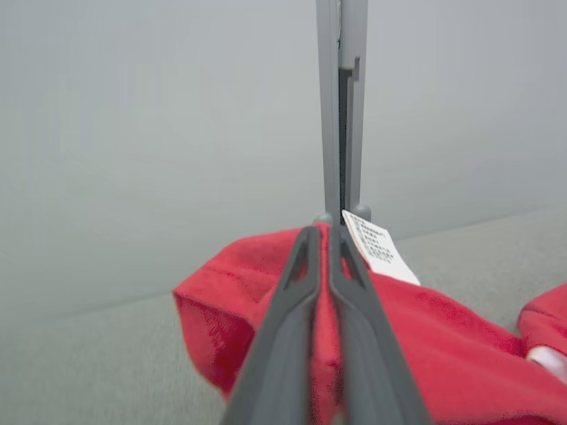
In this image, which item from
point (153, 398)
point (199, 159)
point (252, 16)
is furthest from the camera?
point (199, 159)

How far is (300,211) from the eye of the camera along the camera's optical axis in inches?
22.93

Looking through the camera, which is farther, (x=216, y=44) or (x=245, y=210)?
(x=245, y=210)

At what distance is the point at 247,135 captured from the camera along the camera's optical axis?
1.649 feet

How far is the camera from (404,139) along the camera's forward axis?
54.6 cm

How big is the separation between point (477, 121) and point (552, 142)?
186 mm

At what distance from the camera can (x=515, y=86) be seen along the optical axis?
52.8 centimetres

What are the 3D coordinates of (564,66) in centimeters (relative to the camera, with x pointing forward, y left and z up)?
(52.0, -48.6, 25.6)

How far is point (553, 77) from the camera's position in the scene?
52.8 centimetres

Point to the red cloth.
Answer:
(480,364)

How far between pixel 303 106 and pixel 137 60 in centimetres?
21.2

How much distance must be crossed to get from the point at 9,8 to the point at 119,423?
0.417 metres

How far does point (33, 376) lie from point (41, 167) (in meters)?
0.287

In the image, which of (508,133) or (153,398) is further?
(508,133)

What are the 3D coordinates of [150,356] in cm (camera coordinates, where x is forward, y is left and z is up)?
(28.4, 10.4, -11.4)

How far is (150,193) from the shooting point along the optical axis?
52.5 cm

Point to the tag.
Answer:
(379, 257)

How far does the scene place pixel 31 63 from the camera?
41.0cm

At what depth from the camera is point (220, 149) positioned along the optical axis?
51.1 centimetres
